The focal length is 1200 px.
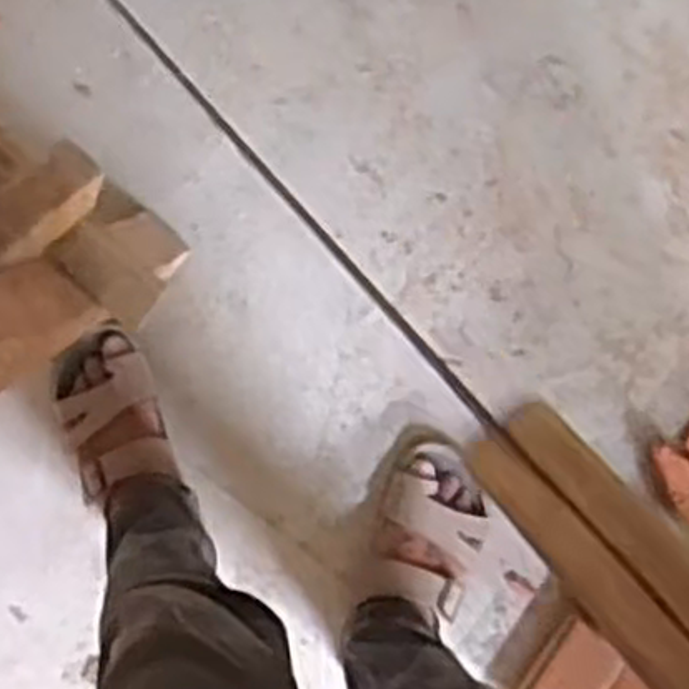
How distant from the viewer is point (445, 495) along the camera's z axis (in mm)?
1247

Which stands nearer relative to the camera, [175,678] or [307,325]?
[175,678]

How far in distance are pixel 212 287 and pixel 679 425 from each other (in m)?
0.498

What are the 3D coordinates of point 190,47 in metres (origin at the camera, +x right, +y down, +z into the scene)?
(-0.149, -0.288, 1.142)

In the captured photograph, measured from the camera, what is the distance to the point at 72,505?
1230 millimetres

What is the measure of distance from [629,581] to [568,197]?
1.014 metres

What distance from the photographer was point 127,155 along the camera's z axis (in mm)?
1216

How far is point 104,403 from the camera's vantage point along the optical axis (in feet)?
3.910

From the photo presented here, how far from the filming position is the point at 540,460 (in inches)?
9.22

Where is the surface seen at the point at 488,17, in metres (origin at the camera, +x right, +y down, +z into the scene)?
(0.149, -0.339, 1.243)

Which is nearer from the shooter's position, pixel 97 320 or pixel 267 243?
pixel 97 320

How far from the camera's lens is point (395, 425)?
125.8 centimetres

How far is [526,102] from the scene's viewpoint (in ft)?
3.836

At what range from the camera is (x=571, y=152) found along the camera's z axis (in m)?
1.191

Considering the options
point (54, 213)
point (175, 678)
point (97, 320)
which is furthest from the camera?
point (97, 320)

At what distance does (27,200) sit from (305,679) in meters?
0.673

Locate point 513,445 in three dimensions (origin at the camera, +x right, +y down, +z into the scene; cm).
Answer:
(3.2, 1.9, 23.6)

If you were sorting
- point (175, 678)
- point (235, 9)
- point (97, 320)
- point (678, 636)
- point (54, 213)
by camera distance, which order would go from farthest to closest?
point (235, 9) > point (97, 320) > point (54, 213) > point (175, 678) > point (678, 636)

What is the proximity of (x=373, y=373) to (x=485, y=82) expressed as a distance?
315 mm

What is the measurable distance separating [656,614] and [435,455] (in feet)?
3.387

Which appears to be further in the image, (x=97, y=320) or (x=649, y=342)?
(x=649, y=342)

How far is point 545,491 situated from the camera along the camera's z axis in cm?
23.2

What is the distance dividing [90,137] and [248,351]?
0.907ft
